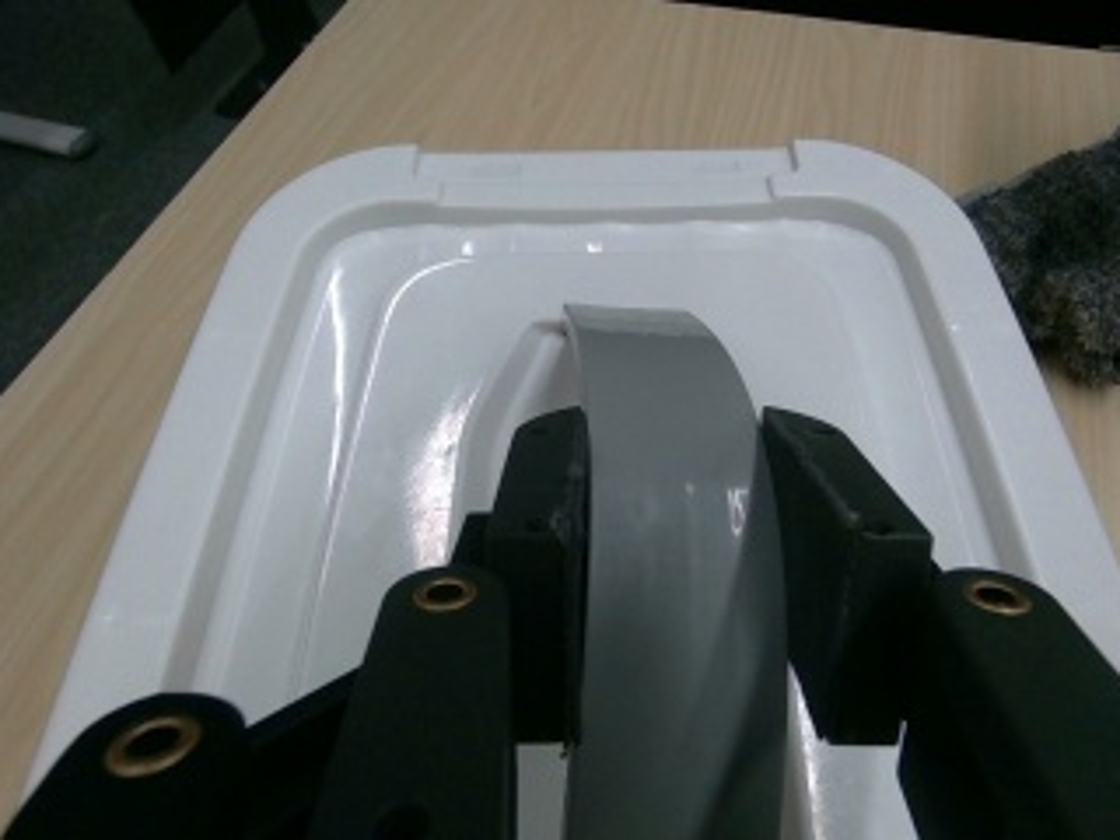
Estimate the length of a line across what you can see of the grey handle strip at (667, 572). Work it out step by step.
Physical size: about 2.1 cm
Endpoints: (591, 572), (780, 573)
Size in pixels = sqrt((780 - 591)^2 + (573 - 572)^2) = 189 px
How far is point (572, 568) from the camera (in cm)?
7.6
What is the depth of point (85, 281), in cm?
134.8
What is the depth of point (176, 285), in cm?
38.7
